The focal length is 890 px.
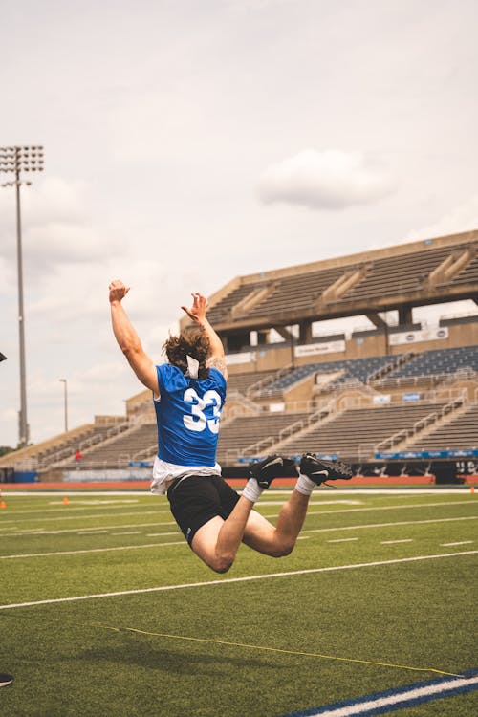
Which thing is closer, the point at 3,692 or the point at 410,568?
the point at 3,692

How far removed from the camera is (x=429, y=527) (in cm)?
1410

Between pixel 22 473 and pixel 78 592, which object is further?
pixel 22 473

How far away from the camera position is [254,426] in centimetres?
4612

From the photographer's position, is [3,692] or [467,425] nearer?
[3,692]

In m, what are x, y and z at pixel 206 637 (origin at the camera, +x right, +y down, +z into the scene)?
(-0.21, 1.84, 5.90)

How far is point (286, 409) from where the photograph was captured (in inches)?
1874

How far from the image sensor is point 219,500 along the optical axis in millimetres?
5312

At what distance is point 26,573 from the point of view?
9.67m

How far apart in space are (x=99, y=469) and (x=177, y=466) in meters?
42.3

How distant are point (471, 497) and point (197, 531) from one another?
707 inches

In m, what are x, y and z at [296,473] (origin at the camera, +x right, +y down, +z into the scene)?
(0.33, 0.65, 5.05)

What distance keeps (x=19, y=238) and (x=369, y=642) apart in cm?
4236

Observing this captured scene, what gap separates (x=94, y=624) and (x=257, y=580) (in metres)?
2.52

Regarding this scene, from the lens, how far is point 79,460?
4903 centimetres

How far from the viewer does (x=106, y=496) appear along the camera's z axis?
2847 centimetres

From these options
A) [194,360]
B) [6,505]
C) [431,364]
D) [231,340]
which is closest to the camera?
[194,360]

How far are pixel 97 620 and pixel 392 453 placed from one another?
2980cm

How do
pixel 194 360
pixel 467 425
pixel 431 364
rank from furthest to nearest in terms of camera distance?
pixel 431 364 > pixel 467 425 > pixel 194 360

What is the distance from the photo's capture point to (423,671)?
192 inches

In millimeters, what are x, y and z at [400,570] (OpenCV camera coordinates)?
(1654, 2174, 9148)

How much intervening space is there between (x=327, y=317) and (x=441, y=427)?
49.7 ft

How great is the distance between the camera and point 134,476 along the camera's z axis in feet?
135
